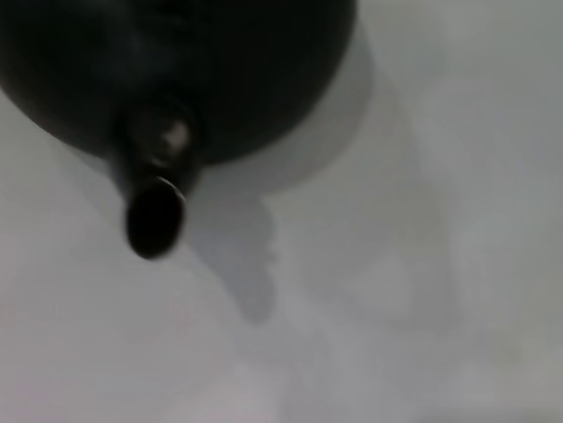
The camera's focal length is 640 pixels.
**Is the spot at pixel (261, 209) more than 40 cm from where the picture was taken? Answer yes or no.**
No

**The spot at pixel (135, 193) or the teapot at (162, 46): which one is farther away from the camera?**
teapot at (162, 46)

**How far into the scene is the spot at pixel (338, 313), counting from the camera? [cm] Just the number.**
22.7

**Depth of the spot at pixel (525, 410) from the viewer? [cm] Just the number.**
22.3

**What's the distance from my viewpoint to the spot at pixel (367, 358)? [cm] Just the number.**
22.2

